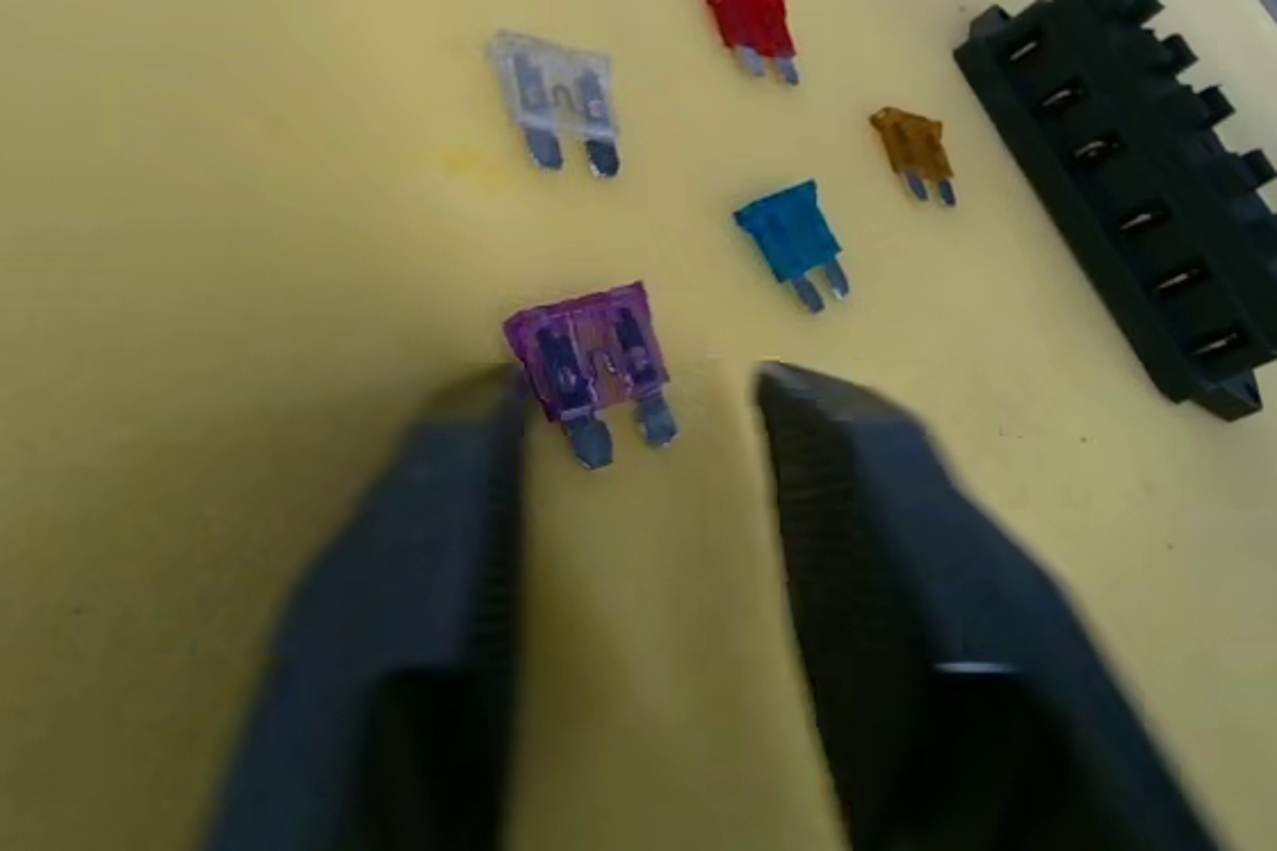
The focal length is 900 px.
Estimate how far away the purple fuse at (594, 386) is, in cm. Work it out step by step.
Actual size ≈ 1.8 cm
Endpoints: (572, 299), (610, 447)
Size in pixels = √((610 − 572)² + (447 − 299)²) = 153 px
Depth = focal length × actual size / size in pixels = 900 × 1.8 / 153 = 10.6 cm
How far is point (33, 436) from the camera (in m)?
0.08
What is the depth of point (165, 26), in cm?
10.0
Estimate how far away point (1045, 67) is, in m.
0.20
